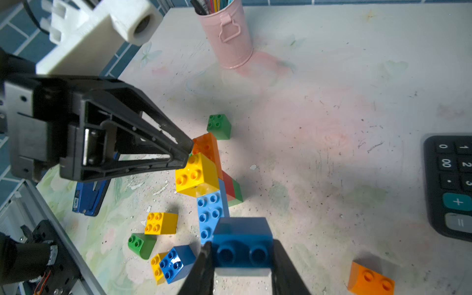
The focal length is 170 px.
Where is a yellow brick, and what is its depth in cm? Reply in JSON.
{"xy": [195, 178], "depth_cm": 16.2}
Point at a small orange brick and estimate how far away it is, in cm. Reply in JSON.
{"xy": [367, 283], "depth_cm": 18.0}
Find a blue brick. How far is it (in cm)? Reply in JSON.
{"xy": [176, 265], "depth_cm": 23.8}
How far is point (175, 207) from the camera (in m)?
0.316
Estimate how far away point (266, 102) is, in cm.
34.4
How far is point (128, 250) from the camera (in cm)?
31.4
